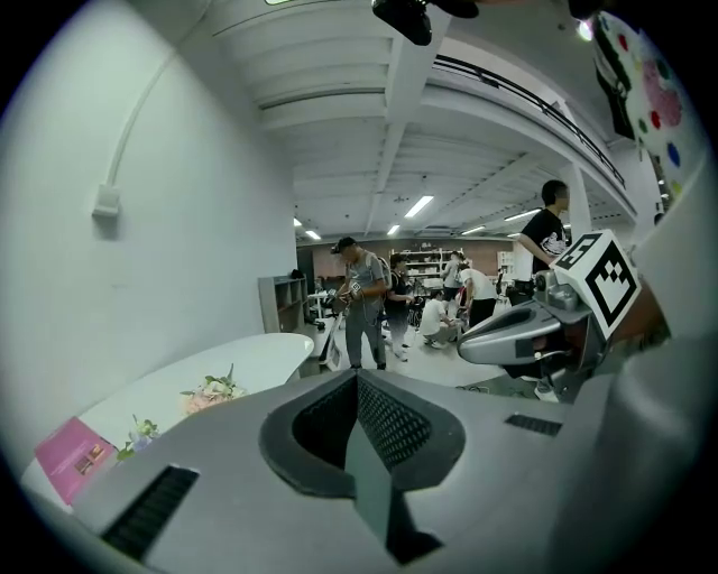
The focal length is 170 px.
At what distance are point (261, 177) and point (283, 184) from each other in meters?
0.539

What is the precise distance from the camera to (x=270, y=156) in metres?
1.274

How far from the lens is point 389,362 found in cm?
223.9

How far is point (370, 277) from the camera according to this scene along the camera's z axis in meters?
1.614

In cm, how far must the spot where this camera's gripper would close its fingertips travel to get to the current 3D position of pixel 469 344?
11.8

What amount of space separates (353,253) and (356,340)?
94.8 cm

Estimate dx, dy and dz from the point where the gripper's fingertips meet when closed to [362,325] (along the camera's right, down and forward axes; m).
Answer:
(0.056, 0.352, 1.677)

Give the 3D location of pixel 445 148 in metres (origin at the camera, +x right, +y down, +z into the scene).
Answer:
(1.184, -1.864, 1.706)

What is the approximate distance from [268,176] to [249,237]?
0.716 metres

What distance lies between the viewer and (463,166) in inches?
80.75

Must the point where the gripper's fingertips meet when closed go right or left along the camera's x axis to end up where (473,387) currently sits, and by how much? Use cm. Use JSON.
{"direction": "right", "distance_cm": 97.0}

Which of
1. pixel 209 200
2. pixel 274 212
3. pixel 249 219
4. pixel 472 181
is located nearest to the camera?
pixel 209 200

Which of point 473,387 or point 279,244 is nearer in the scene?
point 473,387

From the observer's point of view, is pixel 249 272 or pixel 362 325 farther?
pixel 362 325

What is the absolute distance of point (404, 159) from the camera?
201.1 cm

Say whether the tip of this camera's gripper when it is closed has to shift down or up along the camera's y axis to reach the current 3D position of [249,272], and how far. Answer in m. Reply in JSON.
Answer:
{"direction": "up", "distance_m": 0.158}

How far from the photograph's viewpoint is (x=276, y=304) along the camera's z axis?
118.9 centimetres

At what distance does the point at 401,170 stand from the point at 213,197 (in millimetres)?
2570

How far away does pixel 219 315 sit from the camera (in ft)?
2.373

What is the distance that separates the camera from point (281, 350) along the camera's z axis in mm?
594

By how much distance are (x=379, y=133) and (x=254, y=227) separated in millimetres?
1722

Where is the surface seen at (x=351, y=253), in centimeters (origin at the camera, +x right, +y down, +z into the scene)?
(-5.1, -33.2, 160.5)

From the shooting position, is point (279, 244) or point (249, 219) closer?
point (249, 219)

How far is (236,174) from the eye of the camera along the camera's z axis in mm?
824

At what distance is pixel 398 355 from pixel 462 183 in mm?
3276

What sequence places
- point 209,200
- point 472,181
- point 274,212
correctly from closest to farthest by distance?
1. point 209,200
2. point 274,212
3. point 472,181

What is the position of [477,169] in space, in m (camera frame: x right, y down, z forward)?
(1.978, -1.951, 2.081)
